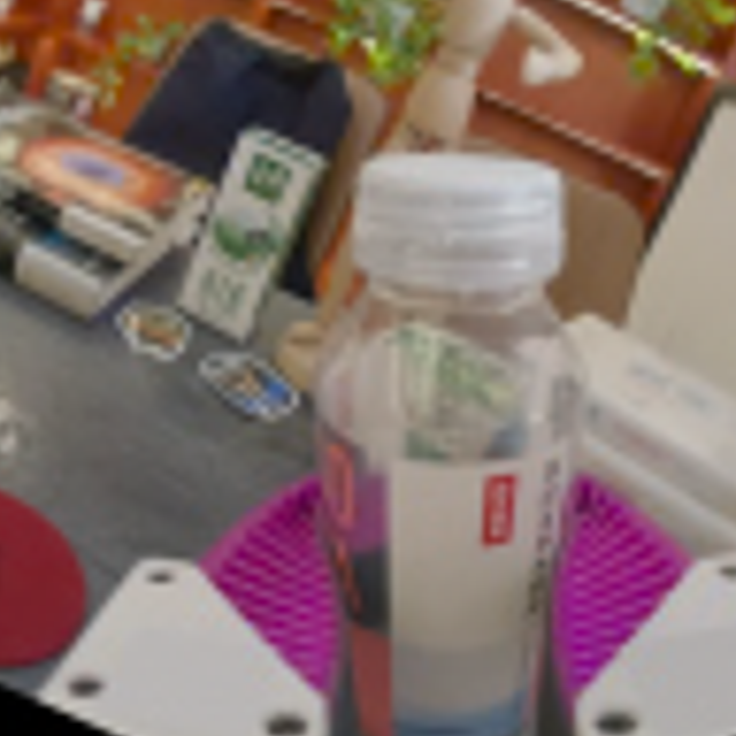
47 cm: is point (724, 295) farther than that from the camera? Answer yes or no. Answer: Yes
Does this frame include the dark table? Answer yes or no. Answer: Yes
Compute the norm of the vector from point (279, 356) to point (693, 318). Report lengths in centimeters. Just the number. Answer: 84.1
Point to the white cap, then give the depth in centimeters. If something is missing from the image, reply "NOT_FOUND". Answer: (463, 226), 9.5 cm
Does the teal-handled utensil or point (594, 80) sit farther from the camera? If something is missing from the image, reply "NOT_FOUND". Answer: NOT_FOUND
